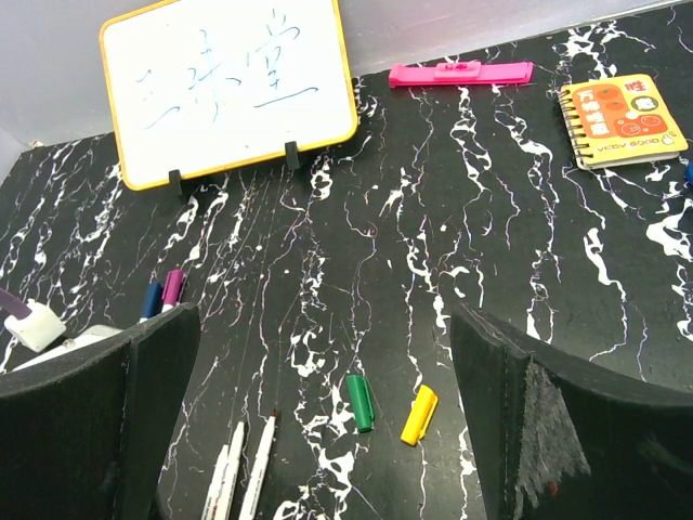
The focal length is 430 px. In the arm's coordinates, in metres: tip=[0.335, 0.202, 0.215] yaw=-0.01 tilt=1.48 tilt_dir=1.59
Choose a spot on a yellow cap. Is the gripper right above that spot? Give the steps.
Yellow cap: pixel (427, 400)
Going straight down, the gripper lands at: (419, 430)
Error right in the picture ≈ 0.008 m
Error up in the picture ≈ 0.019 m
Picture right, in the arm's axes = (cos(yaw), sin(yaw)) = (cos(-0.01), sin(-0.01)) = (1.000, -0.010)
Picture up, in the arm's axes = (-sin(yaw), cos(yaw)) = (0.010, 1.000)
Move = error right × picture right + error up × picture up = 0.008 × (1.000, -0.010) + 0.019 × (0.010, 1.000) = (0.008, 0.019) m
Target = tip + move = (0.335, 0.202) + (0.008, 0.019) = (0.343, 0.221) m
Distance to move = √(0.008² + 0.019²) = 0.021 m
Lined up (within 0.02 m)? 0.021 ≥ 0.02, so no
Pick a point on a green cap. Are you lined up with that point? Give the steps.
Green cap: pixel (360, 390)
Going straight down, the gripper lands at: (419, 430)
Error right in the picture ≈ -0.042 m
Error up in the picture ≈ 0.033 m
Picture right, in the arm's axes = (cos(yaw), sin(yaw)) = (cos(-0.01), sin(-0.01)) = (1.000, -0.010)
Picture up, in the arm's axes = (-sin(yaw), cos(yaw)) = (0.010, 1.000)
Move = error right × picture right + error up × picture up = -0.042 × (1.000, -0.010) + 0.033 × (0.010, 1.000) = (-0.042, 0.033) m
Target = tip + move = (0.335, 0.202) + (-0.042, 0.033) = (0.293, 0.235) m
Distance to move = √((-0.042)² + 0.033²) = 0.053 m
Lined up (within 0.02 m)? 0.053 ≥ 0.02, so no
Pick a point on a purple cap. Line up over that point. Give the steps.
Purple cap: pixel (174, 278)
Going straight down, the gripper lands at: (419, 430)
Error right in the picture ≈ -0.236 m
Error up in the picture ≈ 0.169 m
Picture right, in the arm's axes = (cos(yaw), sin(yaw)) = (cos(-0.01), sin(-0.01)) = (1.000, -0.010)
Picture up, in the arm's axes = (-sin(yaw), cos(yaw)) = (0.010, 1.000)
Move = error right × picture right + error up × picture up = -0.236 × (1.000, -0.010) + 0.169 × (0.010, 1.000) = (-0.234, 0.171) m
Target = tip + move = (0.335, 0.202) + (-0.234, 0.171) = (0.101, 0.373) m
Distance to move = √((-0.234)² + 0.171²) = 0.290 m
Lined up to begin with (within 0.02 m)? 0.290 ≥ 0.02, so no
